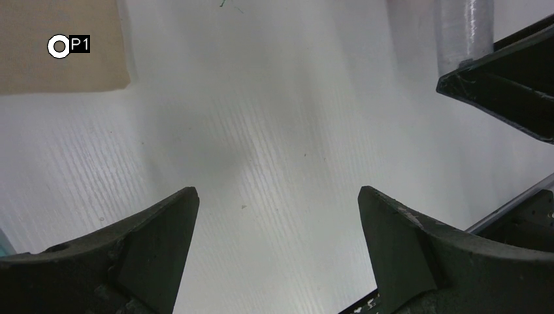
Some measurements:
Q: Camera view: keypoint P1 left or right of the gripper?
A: left
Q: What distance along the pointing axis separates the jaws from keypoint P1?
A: 2.9 in
